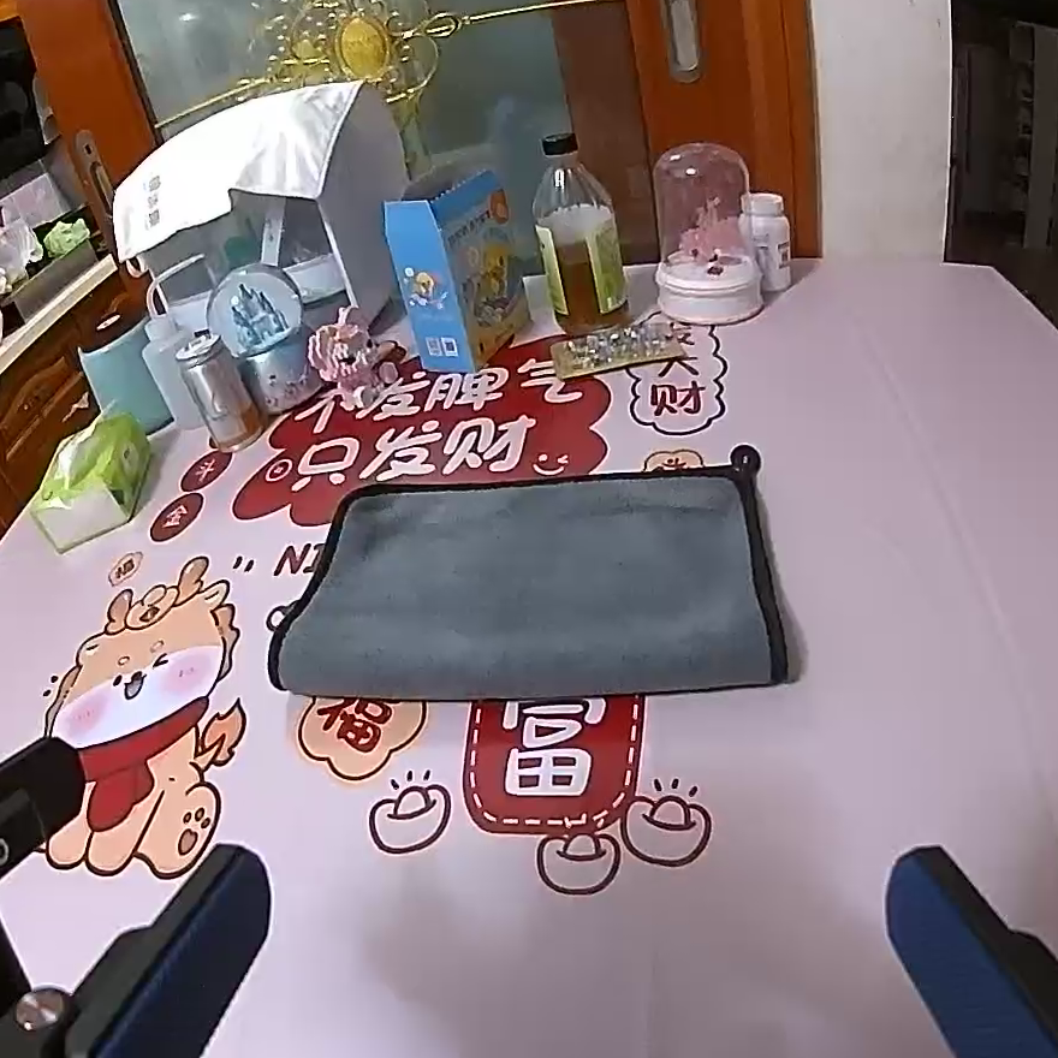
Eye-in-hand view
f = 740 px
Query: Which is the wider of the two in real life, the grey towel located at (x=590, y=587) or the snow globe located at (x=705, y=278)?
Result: The grey towel
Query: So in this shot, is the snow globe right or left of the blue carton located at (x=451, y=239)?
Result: Right
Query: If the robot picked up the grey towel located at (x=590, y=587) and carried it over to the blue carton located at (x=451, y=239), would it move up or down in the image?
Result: Up
